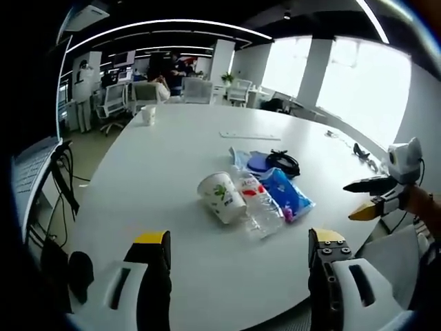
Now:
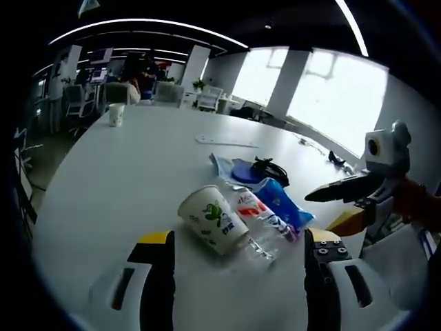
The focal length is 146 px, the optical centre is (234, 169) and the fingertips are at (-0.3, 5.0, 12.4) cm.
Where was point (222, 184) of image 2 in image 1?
[235, 171]
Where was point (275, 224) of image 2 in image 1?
[269, 203]
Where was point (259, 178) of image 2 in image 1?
[268, 168]
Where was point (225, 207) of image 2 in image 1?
[229, 188]
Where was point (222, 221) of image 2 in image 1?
[225, 197]
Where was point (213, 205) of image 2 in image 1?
[221, 185]
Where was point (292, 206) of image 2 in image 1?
[294, 193]
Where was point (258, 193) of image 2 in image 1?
[265, 180]
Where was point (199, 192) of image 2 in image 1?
[212, 176]
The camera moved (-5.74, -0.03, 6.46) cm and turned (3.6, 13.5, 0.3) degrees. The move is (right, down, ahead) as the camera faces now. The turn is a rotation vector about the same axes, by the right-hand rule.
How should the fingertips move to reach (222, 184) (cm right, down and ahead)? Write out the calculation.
Same point in image 1: (235, 171)
Lens distortion: small
With the camera's turn undone = (235, 171) rotated by (-3.6, -13.5, -0.3) degrees = (200, 181)
Shift in x = 200 - 222 = -22 px
Pixels from centre = 200 - 234 = -34 px
Depth = (focal length * move right - pixels from centre * move ahead) / shift = (146 * (-5.74) - (-34) * 6.46) / (-22) = (-838.04 - (-219.64)) / (-22) = -618.4 / (-22) = 28.1 cm
Right of the camera = (x - centre x) * depth / focal length = (222 - 234) * 28.1 / 146 = -2.3 cm
Down from the camera = (y - centre y) * depth / focal length = (184 - 169) * 28.1 / 146 = 2.9 cm
Offset = (right, down, depth) - fingertips = (-2.3, 2.9, 28.1) - (-0.3, 5.0, 12.4) = (-2.0, -2.1, 15.7) cm
Between the fingers? no
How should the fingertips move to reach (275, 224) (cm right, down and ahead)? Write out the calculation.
Same point in image 1: (269, 203)
Lens distortion: small
With the camera's turn undone = (269, 203) rotated by (-3.6, -13.5, -0.3) degrees = (234, 212)
Shift in x = 234 - 275 = -41 px
Pixels from centre = 234 - 234 = 0 px
Depth = (focal length * move right - pixels from centre * move ahead) / shift = (146 * (-5.74) - 0 * 6.46) / (-41) = (-838.04 - 0) / (-41) = -838.04 / (-41) = 20.4 cm
Right of the camera ≈ 6.1 cm
Down from the camera ≈ 8.2 cm
Offset = (right, down, depth) - fingertips = (6.1, 8.2, 20.4) - (-0.3, 5.0, 12.4) = (6.4, 3.2, 8.0) cm
Between the fingers? no
